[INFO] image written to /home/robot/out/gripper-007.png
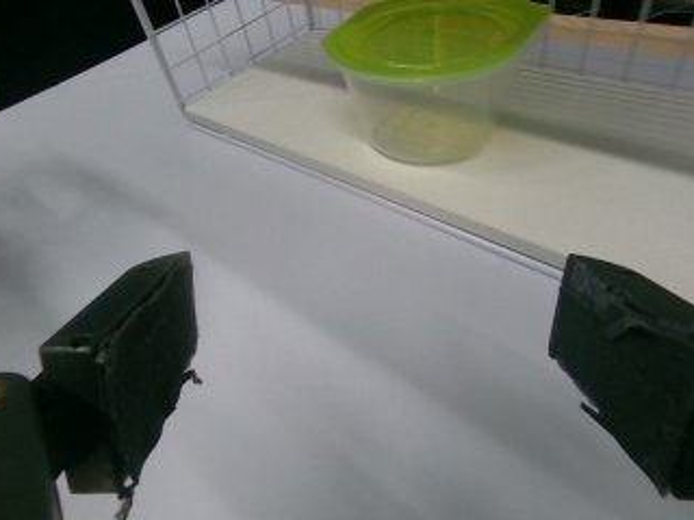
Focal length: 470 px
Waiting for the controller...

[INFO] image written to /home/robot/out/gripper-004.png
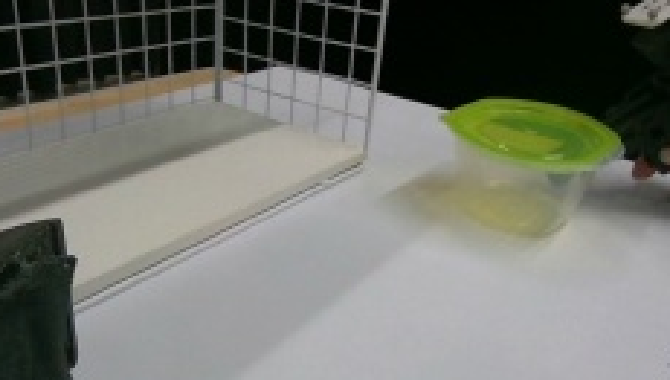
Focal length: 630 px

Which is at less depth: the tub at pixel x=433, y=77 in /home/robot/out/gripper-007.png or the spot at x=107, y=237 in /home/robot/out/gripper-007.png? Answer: tub at pixel x=433, y=77 in /home/robot/out/gripper-007.png
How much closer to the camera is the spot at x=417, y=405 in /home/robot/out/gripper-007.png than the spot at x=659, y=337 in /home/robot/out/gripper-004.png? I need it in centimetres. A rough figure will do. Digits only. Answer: 14
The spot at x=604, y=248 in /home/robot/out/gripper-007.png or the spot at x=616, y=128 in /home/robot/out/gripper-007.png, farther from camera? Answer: spot at x=616, y=128 in /home/robot/out/gripper-007.png
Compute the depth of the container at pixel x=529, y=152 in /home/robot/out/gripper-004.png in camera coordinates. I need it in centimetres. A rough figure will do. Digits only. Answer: 41
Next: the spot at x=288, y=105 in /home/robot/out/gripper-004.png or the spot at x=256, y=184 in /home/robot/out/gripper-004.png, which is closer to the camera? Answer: spot at x=256, y=184 in /home/robot/out/gripper-004.png
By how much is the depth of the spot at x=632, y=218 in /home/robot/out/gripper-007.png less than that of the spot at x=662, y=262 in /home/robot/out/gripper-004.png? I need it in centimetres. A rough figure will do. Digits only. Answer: 19
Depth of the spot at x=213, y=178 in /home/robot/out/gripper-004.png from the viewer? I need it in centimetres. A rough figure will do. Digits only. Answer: 41
